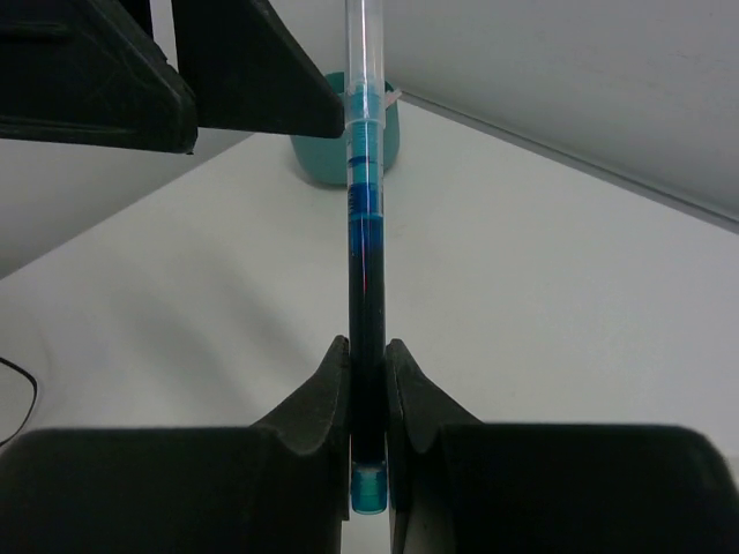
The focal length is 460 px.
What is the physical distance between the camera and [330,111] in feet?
0.51

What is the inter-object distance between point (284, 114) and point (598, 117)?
56.7cm

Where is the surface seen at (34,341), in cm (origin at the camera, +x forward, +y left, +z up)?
(51.5, 39.1, -7.0)

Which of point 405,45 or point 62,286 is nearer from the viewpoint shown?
point 62,286

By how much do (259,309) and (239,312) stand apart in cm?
2.2

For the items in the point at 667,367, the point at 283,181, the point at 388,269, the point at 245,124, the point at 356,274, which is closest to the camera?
the point at 356,274

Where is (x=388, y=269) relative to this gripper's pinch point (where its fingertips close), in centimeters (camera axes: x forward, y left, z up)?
(36.4, -1.7, 3.5)

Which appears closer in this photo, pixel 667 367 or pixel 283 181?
pixel 667 367

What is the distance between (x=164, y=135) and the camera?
0.10m

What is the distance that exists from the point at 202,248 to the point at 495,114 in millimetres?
490

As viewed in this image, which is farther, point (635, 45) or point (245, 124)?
point (635, 45)

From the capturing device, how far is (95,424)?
433mm

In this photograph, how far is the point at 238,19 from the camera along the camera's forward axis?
0.516 ft

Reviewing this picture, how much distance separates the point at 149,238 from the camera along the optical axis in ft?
2.00

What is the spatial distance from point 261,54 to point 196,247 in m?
0.47

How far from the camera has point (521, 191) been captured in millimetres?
569

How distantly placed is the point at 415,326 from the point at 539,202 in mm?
232

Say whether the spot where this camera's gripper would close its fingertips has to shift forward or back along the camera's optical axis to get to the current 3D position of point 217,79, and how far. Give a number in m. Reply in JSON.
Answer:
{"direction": "forward", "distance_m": 0.020}

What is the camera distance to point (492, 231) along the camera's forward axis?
530mm

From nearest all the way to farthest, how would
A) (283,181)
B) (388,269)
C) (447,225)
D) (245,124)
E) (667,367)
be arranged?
1. (245,124)
2. (667,367)
3. (388,269)
4. (447,225)
5. (283,181)

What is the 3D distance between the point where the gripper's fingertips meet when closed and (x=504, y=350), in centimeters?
30.7

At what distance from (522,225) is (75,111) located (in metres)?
0.49

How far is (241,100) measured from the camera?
16.8cm

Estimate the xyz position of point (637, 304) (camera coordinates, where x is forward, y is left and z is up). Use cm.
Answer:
(43.9, -25.6, -2.3)

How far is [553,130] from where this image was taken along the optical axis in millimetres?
661

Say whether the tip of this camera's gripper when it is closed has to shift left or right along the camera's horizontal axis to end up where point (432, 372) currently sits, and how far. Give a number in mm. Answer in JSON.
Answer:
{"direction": "right", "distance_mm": 55}

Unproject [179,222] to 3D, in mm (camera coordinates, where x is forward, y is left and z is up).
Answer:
(622, 269, 80)
